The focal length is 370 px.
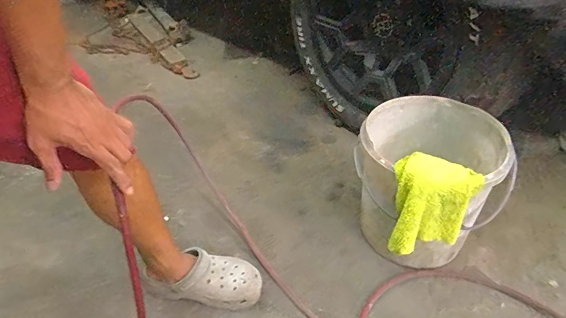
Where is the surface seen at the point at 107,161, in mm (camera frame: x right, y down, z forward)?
(-234, 3, 479)

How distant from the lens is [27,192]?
1.19 meters

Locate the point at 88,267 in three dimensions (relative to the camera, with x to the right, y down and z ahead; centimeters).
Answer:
(-48.7, 27.1, 90.3)

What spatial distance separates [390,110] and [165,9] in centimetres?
177.8

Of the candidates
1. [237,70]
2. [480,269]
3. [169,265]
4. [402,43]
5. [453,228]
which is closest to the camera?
[453,228]

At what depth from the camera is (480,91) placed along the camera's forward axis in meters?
0.94

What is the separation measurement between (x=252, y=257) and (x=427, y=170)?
47.0cm

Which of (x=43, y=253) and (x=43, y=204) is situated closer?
(x=43, y=253)

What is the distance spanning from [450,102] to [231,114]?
2.849 feet

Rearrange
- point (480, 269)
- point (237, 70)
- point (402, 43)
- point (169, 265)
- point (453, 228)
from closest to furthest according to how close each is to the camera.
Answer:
point (453, 228) → point (169, 265) → point (480, 269) → point (402, 43) → point (237, 70)

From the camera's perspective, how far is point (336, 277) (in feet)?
2.89

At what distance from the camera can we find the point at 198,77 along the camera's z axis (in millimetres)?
1700

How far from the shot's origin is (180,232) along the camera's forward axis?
3.410 ft

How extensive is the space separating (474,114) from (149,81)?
4.679 feet

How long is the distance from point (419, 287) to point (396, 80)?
59.5 cm

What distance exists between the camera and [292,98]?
5.131 feet

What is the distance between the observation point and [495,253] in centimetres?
92.1

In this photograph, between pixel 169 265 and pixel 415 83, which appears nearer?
pixel 169 265

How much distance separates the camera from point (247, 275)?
843mm

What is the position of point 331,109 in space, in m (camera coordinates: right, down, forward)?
(0.173, -0.181, 1.328)

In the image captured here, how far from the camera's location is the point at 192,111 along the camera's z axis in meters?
1.50

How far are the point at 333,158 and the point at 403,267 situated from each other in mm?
391

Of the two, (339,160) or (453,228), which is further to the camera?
(339,160)
